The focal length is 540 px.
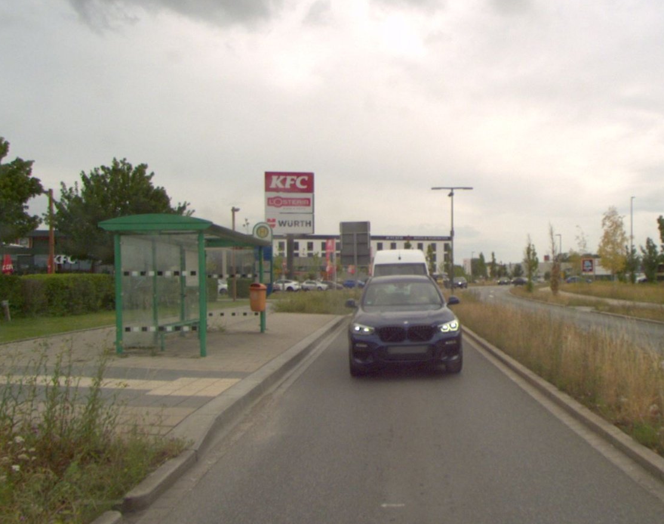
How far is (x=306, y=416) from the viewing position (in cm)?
697

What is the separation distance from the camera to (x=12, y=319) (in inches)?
688

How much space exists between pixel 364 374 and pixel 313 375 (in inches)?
78.2

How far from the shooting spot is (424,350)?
27.2 feet

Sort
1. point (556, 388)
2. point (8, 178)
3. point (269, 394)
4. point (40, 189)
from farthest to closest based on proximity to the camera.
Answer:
point (40, 189)
point (8, 178)
point (269, 394)
point (556, 388)

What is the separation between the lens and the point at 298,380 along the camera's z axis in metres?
9.66

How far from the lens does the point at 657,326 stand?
1741 cm

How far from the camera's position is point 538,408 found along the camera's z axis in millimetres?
6587

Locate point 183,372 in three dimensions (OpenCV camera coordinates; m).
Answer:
(-2.34, 1.84, 9.26)

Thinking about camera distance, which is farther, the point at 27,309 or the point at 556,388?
the point at 27,309

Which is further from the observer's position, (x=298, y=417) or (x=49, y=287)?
(x=49, y=287)

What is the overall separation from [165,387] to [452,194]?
89.8 feet

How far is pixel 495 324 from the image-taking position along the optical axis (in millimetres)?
13953

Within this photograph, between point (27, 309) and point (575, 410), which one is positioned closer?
point (575, 410)

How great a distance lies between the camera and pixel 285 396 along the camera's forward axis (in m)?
8.28

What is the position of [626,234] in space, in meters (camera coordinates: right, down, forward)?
(24.44, -2.25, 41.73)

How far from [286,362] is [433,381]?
10.1 feet

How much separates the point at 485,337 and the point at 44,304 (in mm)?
14253

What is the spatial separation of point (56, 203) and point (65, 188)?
71 cm

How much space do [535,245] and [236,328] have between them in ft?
120

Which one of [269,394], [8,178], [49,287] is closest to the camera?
[269,394]

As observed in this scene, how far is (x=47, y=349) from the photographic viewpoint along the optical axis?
1196cm

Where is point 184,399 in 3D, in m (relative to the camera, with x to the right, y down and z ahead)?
(-1.83, 1.81, 7.31)
